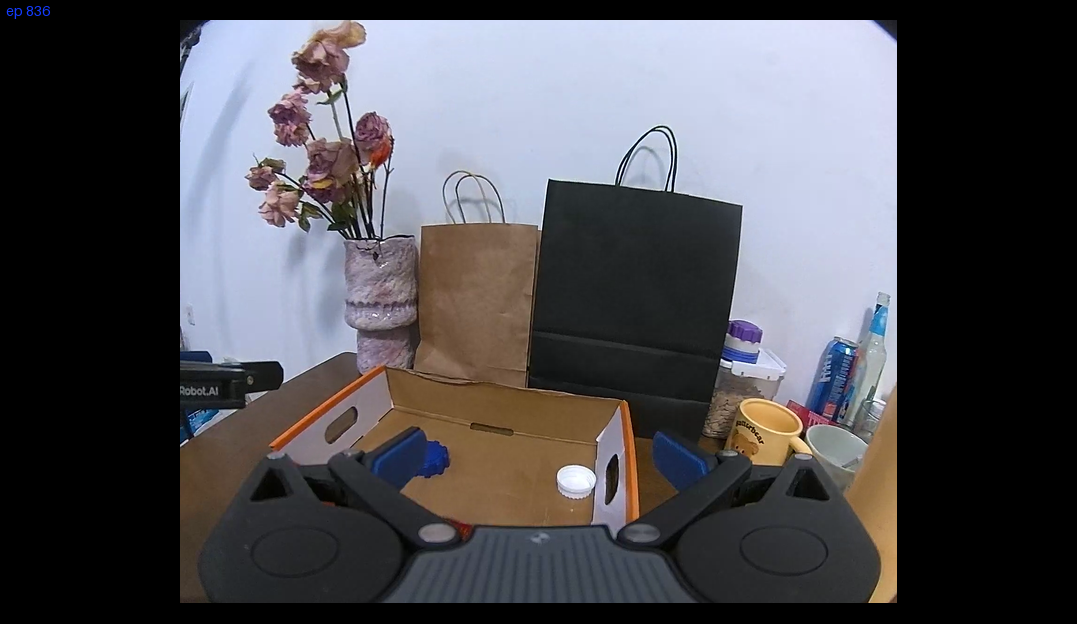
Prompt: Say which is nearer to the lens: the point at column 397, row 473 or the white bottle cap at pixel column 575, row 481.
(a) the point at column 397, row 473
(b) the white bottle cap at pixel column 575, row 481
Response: a

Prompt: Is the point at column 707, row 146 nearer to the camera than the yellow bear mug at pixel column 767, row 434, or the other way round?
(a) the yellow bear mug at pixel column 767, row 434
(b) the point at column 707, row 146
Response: a

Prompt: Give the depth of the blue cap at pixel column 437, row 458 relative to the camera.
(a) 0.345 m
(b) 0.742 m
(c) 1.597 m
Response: a

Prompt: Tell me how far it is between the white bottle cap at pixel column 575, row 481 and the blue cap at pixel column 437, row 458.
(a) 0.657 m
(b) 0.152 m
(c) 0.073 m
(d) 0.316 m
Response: b

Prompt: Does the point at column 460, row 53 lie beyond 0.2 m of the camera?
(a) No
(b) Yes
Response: b

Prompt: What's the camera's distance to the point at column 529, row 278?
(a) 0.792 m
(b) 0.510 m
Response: b

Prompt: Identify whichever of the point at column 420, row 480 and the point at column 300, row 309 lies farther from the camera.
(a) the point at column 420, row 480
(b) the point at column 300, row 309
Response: b

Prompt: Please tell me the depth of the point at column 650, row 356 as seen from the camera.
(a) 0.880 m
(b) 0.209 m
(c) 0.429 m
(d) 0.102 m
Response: c

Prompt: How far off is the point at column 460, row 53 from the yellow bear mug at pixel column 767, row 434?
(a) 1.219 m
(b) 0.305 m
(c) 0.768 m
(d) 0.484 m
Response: c

